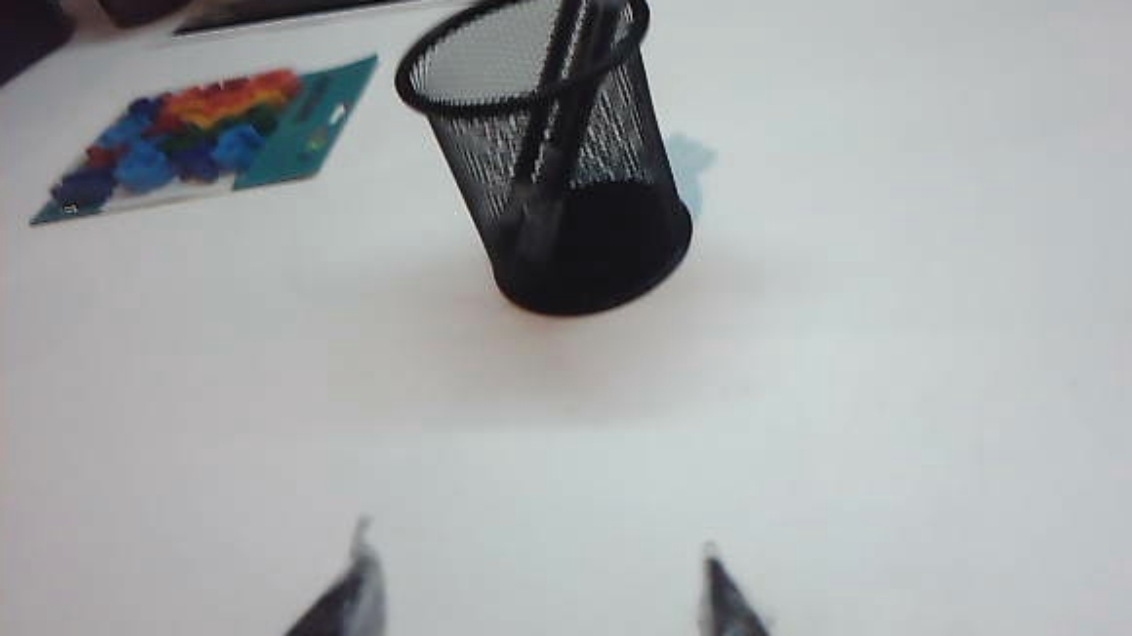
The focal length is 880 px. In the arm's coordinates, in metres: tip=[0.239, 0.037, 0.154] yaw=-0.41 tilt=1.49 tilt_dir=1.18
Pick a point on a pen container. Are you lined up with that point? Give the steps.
Pen container: at (611, 221)
Where the gripper would land if lowered vertically: below the image
Offset right in the image ≈ -0.023 m
Offset up in the image ≈ 0.205 m
Image right, in the arm's axes = (cos(yaw), sin(yaw)) = (cos(-0.41), sin(-0.41)) = (0.917, -0.399)
Image up, in the arm's axes = (-sin(yaw), cos(yaw)) = (0.399, 0.917)
Move = offset right × image right + offset up × image up = -0.023 × (0.917, -0.399) + 0.205 × (0.399, 0.917) = (0.061, 0.197) m
Target = tip + move = (0.239, 0.037) + (0.061, 0.197) = (0.300, 0.234) m
Distance to move = √(0.061² + 0.197²) = 0.206 m
Lined up (within 0.02 m)? 0.206 ≥ 0.02, so no
